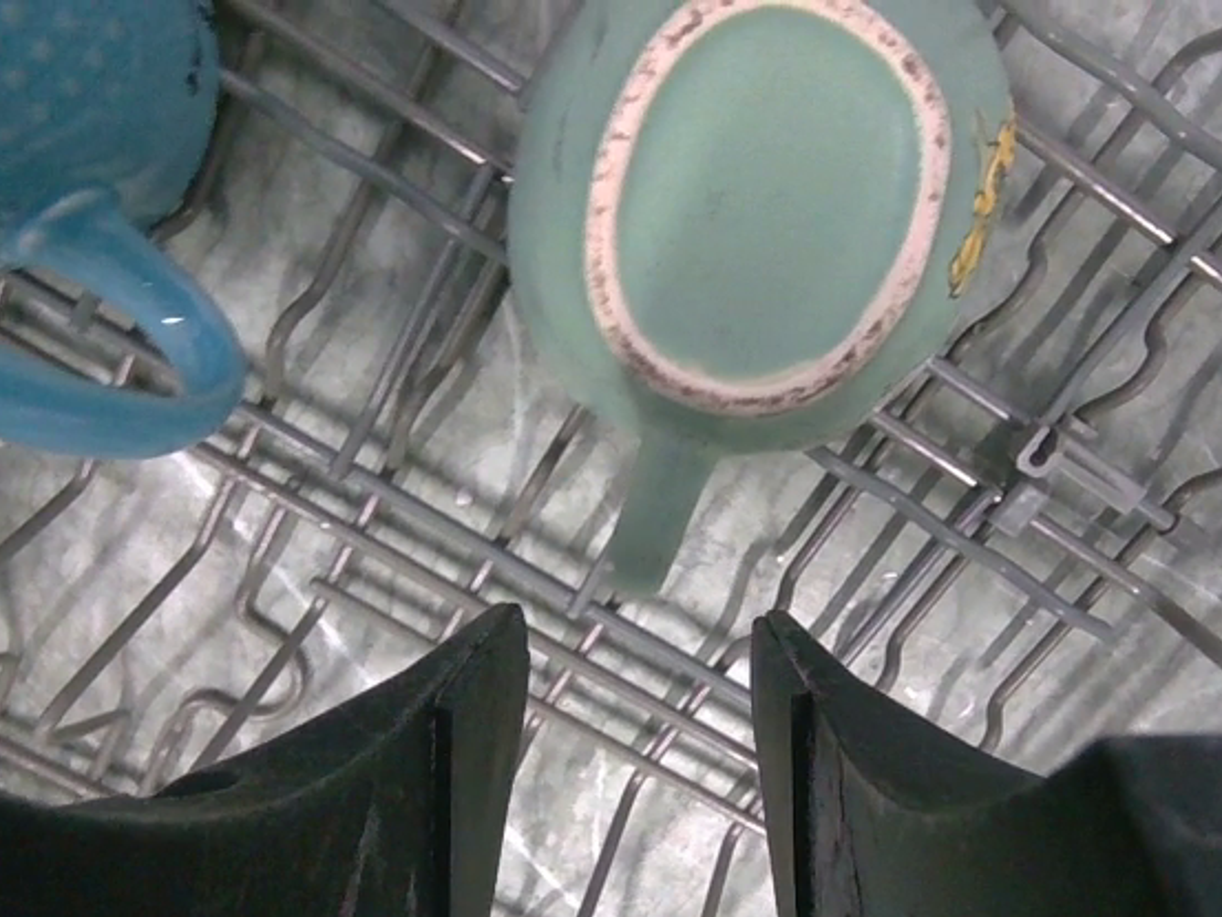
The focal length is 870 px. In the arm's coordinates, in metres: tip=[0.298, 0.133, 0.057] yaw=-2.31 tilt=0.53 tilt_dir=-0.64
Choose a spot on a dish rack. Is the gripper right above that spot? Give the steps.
Dish rack: pixel (993, 485)
Spot straight below the gripper: (672, 521)
Gap right in the picture ≈ 0.069 m
Gap up in the picture ≈ 0.012 m
Picture right, in the arm's axes = (cos(yaw), sin(yaw)) = (cos(-2.31), sin(-2.31)) = (-0.674, -0.739)
Picture up, in the arm's axes = (-sin(yaw), cos(yaw)) = (0.739, -0.674)
Move = gap right × picture right + gap up × picture up = 0.069 × (-0.674, -0.739) + 0.012 × (0.739, -0.674) = (-0.038, -0.059) m
Goal = tip + move = (0.298, 0.133) + (-0.038, -0.059) = (0.260, 0.074) m
Distance to move = √((-0.038)² + (-0.059)²) = 0.070 m
Lined up (within 0.02 m)? 0.070 ≥ 0.02, so no
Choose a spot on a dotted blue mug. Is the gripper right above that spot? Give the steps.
Dotted blue mug: pixel (78, 98)
Spot straight below the gripper: (672, 521)
Gap right in the picture ≈ -0.085 m
Gap up in the picture ≈ 0.082 m
Picture right, in the arm's axes = (cos(yaw), sin(yaw)) = (cos(-2.31), sin(-2.31)) = (-0.674, -0.739)
Picture up, in the arm's axes = (-sin(yaw), cos(yaw)) = (0.739, -0.674)
Move = gap right × picture right + gap up × picture up = -0.085 × (-0.674, -0.739) + 0.082 × (0.739, -0.674) = (0.118, 0.008) m
Goal = tip + move = (0.298, 0.133) + (0.118, 0.008) = (0.416, 0.141) m
Distance to move = √(0.118² + 0.008²) = 0.118 m
Lined up (within 0.02 m)? 0.118 ≥ 0.02, so no
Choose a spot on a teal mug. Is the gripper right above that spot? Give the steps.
Teal mug: pixel (756, 182)
Spot straight below the gripper: (672, 521)
Gap right in the picture ≈ 0.015 m
Gap up in the picture ≈ 0.070 m
Picture right, in the arm's axes = (cos(yaw), sin(yaw)) = (cos(-2.31), sin(-2.31)) = (-0.674, -0.739)
Picture up, in the arm's axes = (-sin(yaw), cos(yaw)) = (0.739, -0.674)
Move = gap right × picture right + gap up × picture up = 0.015 × (-0.674, -0.739) + 0.070 × (0.739, -0.674) = (0.042, -0.058) m
Goal = tip + move = (0.298, 0.133) + (0.042, -0.058) = (0.340, 0.075) m
Distance to move = √(0.042² + (-0.058)²) = 0.072 m
Lined up (within 0.02 m)? 0.072 ≥ 0.02, so no
